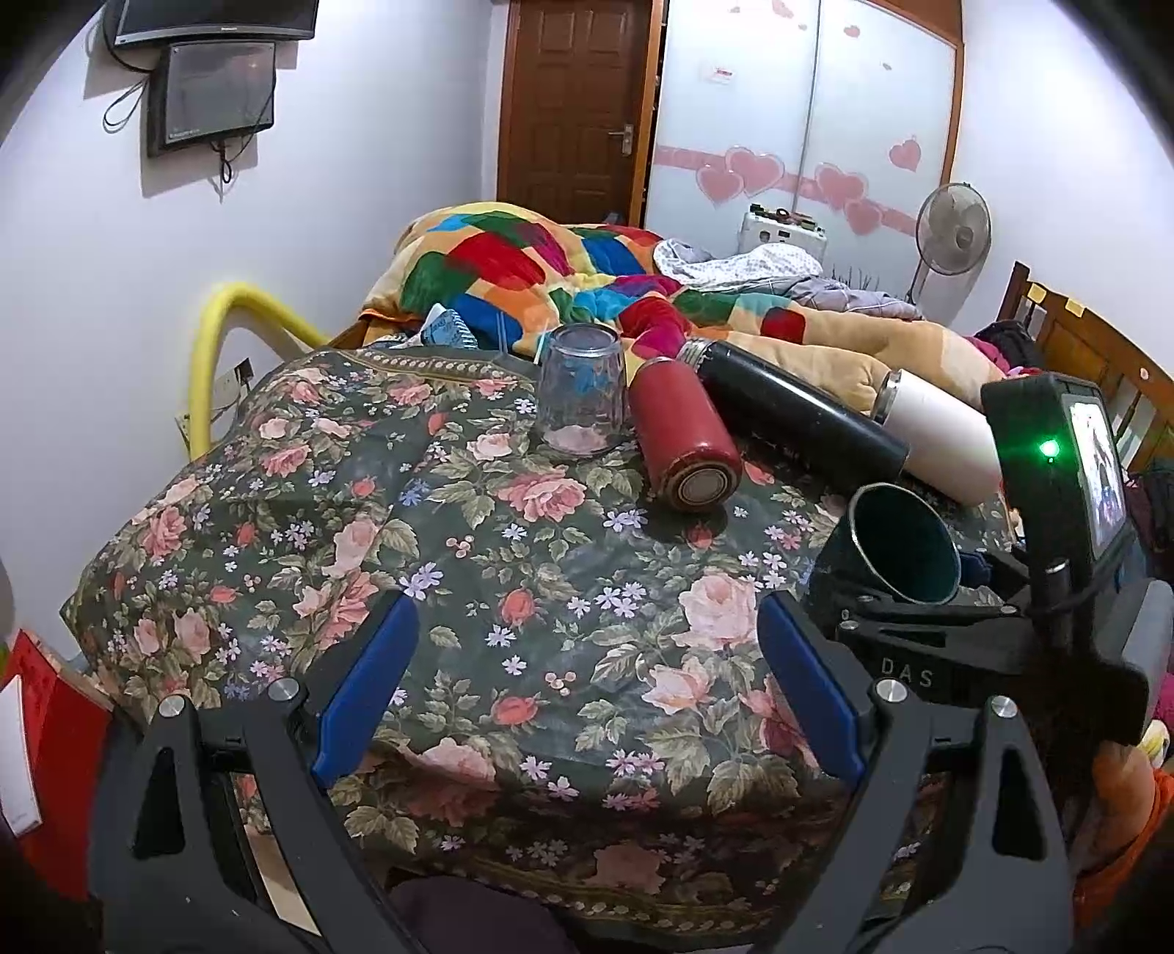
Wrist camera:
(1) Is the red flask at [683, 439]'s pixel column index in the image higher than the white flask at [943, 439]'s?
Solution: No.
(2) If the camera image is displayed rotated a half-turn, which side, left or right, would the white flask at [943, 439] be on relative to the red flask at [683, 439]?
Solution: Left.
